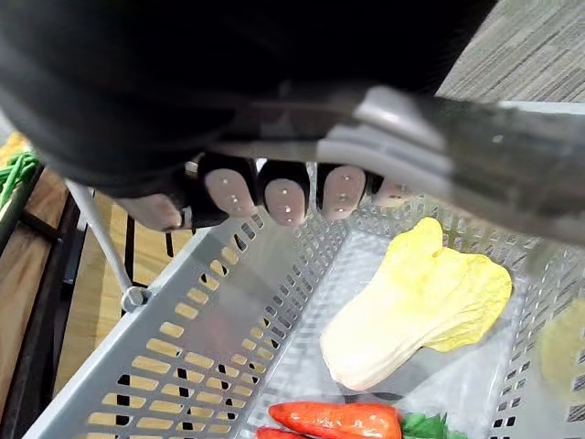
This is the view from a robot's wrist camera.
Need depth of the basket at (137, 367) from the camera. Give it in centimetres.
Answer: ~16.9 centimetres.
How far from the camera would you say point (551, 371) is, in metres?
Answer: ~0.150 metres.
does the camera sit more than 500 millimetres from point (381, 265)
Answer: No.
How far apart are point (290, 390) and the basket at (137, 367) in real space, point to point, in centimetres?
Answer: ~15.7 centimetres.
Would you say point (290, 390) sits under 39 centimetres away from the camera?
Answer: Yes.
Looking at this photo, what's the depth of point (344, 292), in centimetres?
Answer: ~31.0 centimetres.
